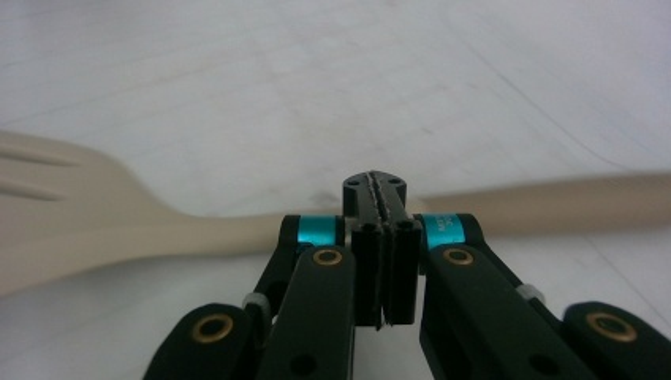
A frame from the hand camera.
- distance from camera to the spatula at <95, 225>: 12.0 cm
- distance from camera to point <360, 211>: 7.9 cm
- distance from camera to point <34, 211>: 12.2 cm
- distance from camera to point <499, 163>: 14.2 cm
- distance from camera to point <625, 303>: 11.3 cm
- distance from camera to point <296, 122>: 15.0 cm
